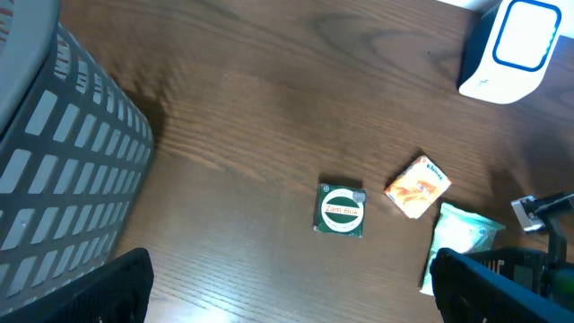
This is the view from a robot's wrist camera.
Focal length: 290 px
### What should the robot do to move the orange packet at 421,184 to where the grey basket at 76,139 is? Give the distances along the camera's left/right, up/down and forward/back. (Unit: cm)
left 33.2 centimeters; up 4.6 centimeters; back 18.7 centimeters

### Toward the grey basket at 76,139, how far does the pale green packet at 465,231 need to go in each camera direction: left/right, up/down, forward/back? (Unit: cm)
left 40.3 centimeters; up 11.6 centimeters; back 20.6 centimeters

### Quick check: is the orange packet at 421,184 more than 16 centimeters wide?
no

